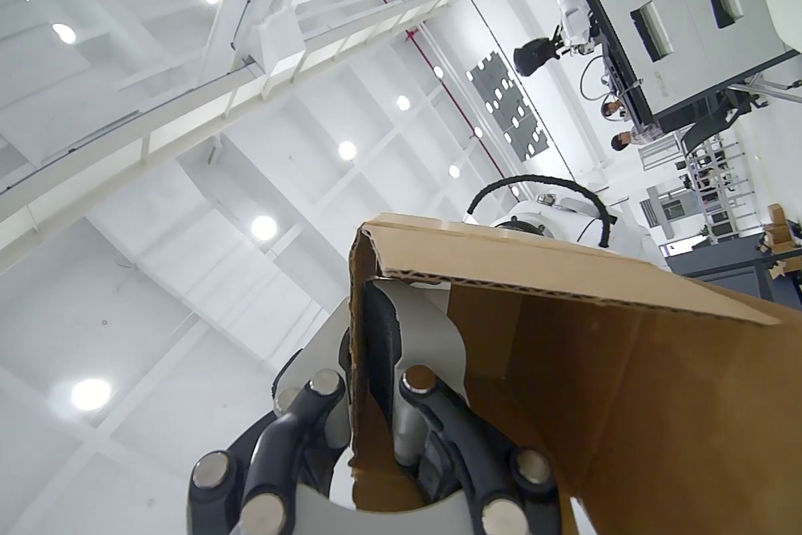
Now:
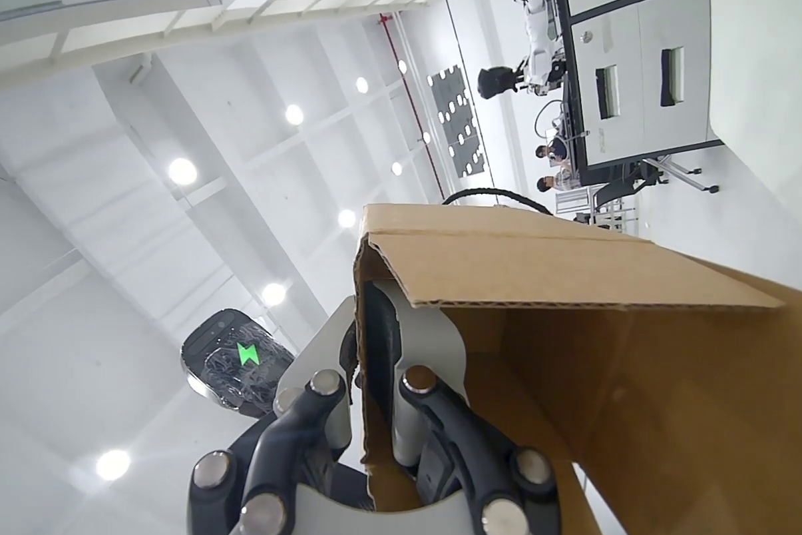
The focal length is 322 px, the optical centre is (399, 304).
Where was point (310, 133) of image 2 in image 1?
[365, 162]
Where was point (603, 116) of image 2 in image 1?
[654, 58]
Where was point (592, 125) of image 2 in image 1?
[644, 71]
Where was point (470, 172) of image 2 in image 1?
[533, 152]
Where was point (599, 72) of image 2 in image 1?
[634, 14]
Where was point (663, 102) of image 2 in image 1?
[720, 24]
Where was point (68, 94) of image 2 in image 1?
[163, 185]
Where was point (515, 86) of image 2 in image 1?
[556, 54]
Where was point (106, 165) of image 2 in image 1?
[204, 237]
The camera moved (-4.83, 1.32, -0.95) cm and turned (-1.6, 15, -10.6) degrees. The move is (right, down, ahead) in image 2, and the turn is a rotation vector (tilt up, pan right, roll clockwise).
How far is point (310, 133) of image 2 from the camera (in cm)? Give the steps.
Same point in image 1: (365, 162)
Lens distortion: small
Without the rotation = (365, 162) rotated by (1.6, -15, 10.6) degrees = (305, 131)
Shift in x = 305 - 310 = -5 px, too small to triangulate
Depth ≈ 495.6 cm
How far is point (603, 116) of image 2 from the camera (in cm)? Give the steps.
Same point in image 1: (654, 58)
Lens distortion: too large to triangulate
Depth ≈ 78.6 cm
